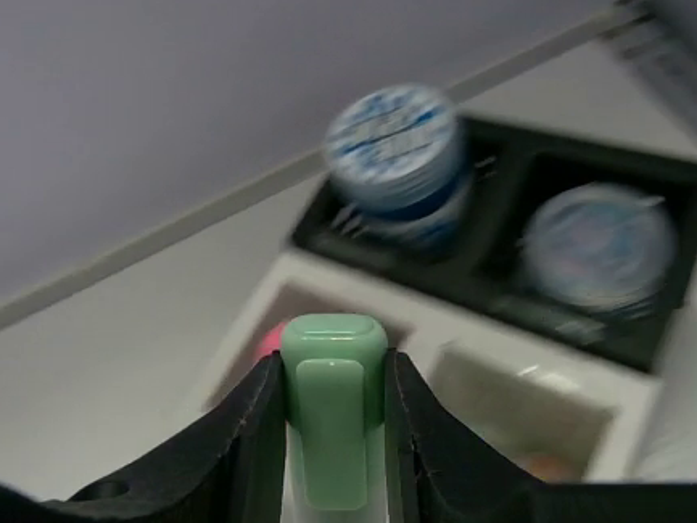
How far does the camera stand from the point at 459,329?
0.281 metres

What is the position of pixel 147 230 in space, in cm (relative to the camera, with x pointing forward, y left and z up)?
(56.2, 17.6, 2.6)

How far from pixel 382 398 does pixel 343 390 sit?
0.010 meters

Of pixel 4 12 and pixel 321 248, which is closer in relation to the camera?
pixel 321 248

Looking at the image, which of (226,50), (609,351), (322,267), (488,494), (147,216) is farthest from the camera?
(147,216)

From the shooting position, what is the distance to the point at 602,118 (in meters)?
0.484

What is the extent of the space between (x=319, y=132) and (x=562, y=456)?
36.0 cm

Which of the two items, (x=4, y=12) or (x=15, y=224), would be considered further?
(x=15, y=224)

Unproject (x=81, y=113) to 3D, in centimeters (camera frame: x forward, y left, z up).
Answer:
(46.6, 19.3, 10.7)

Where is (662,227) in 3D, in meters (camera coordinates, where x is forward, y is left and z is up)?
(0.279, -0.139, 0.015)

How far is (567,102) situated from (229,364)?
0.349 meters

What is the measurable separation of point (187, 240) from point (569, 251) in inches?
13.62

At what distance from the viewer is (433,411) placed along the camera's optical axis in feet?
0.348

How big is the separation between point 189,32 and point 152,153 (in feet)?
0.348

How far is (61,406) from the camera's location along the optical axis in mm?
484

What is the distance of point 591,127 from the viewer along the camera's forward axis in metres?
0.481

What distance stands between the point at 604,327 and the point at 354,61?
1.084 feet

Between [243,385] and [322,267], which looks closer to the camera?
[243,385]

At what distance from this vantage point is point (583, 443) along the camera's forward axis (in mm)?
262

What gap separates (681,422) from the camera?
0.353 meters

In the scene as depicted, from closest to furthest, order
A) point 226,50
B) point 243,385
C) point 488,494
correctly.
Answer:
1. point 488,494
2. point 243,385
3. point 226,50

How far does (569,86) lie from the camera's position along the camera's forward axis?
511 mm

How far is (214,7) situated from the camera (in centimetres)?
44.3
